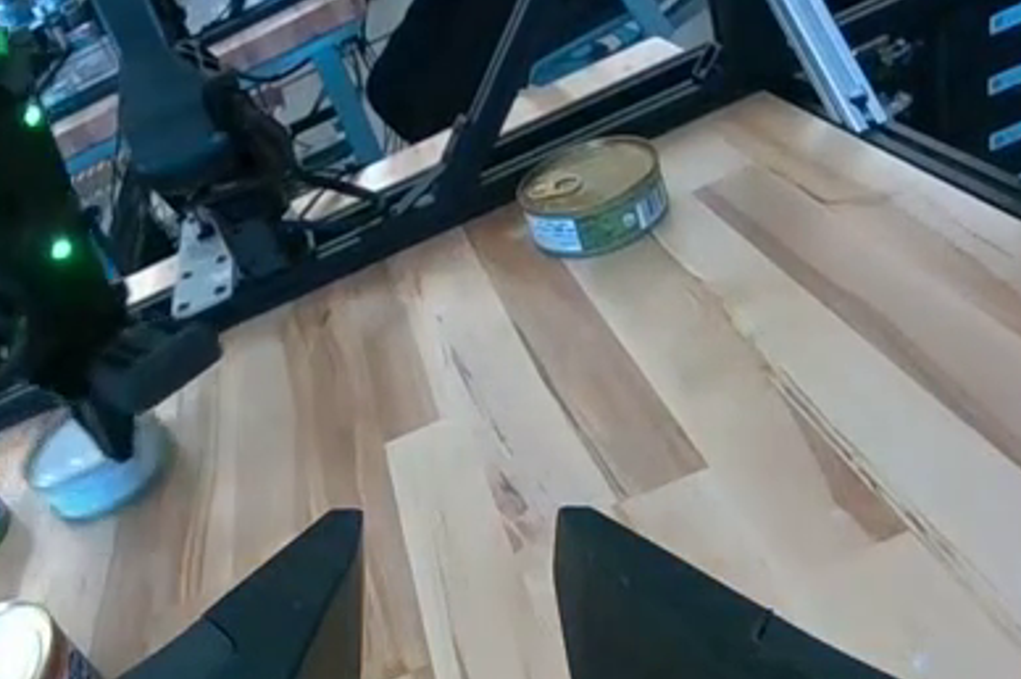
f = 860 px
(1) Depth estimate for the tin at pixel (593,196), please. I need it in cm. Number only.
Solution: 49.7
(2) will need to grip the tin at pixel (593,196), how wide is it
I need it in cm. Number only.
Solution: 8.0
